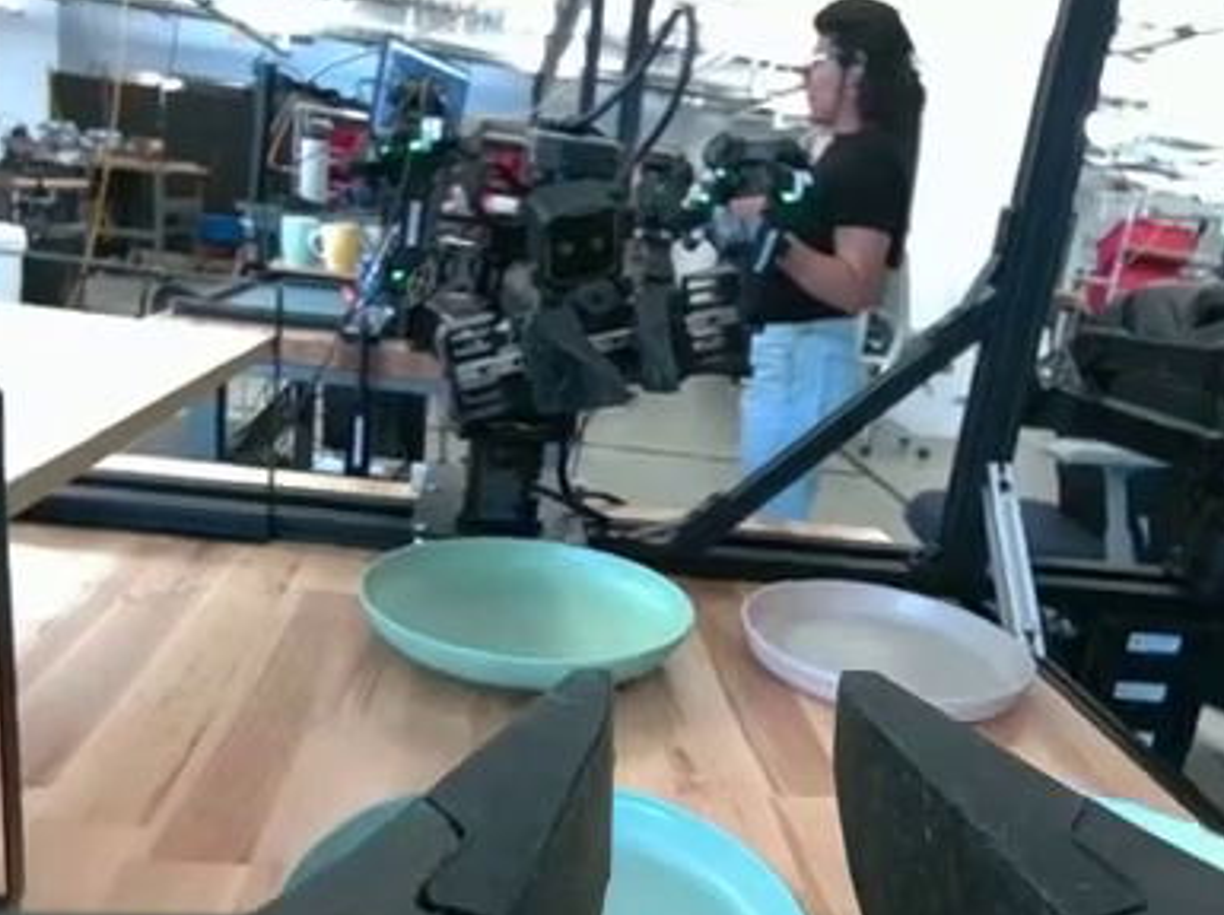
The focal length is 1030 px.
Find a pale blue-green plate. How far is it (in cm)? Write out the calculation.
Pixel: (516, 611)
Endpoints: (367, 613), (691, 613)
Apparent size = 691 - 367 = 324 px
Actual size: about 19.4 cm
Distance from the camera = focal length * actual size / apparent size = 1030 * 19.4 / 324 = 61.7 cm
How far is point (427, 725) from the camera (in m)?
0.516
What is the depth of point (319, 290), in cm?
234.4
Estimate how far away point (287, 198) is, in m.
2.843
